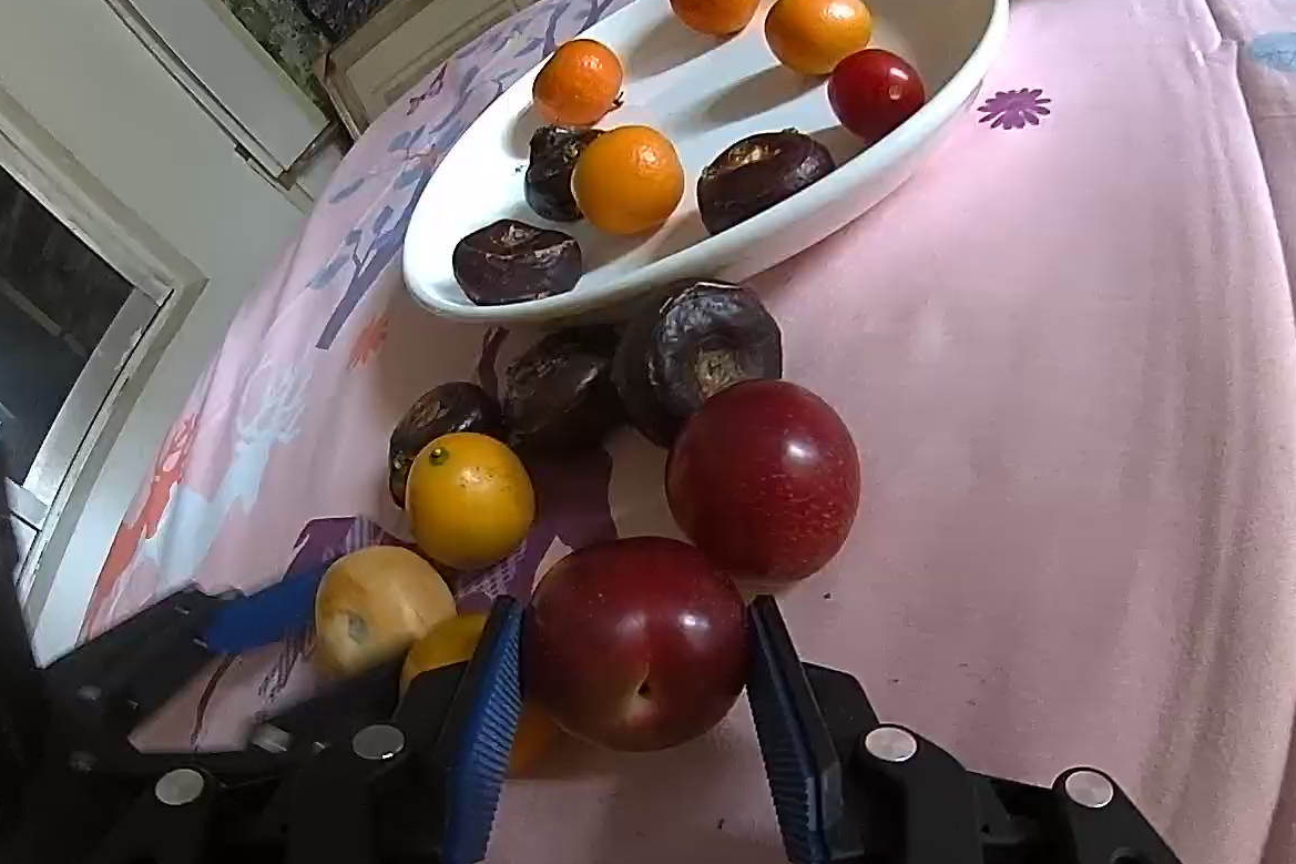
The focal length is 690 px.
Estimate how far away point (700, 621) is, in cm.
10.9
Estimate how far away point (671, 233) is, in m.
0.215
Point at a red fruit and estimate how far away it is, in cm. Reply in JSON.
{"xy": [765, 469], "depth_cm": 12.1}
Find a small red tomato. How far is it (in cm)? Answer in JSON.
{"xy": [876, 89], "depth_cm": 16.6}
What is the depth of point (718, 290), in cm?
15.4
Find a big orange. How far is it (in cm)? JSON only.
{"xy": [630, 174], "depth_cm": 20.1}
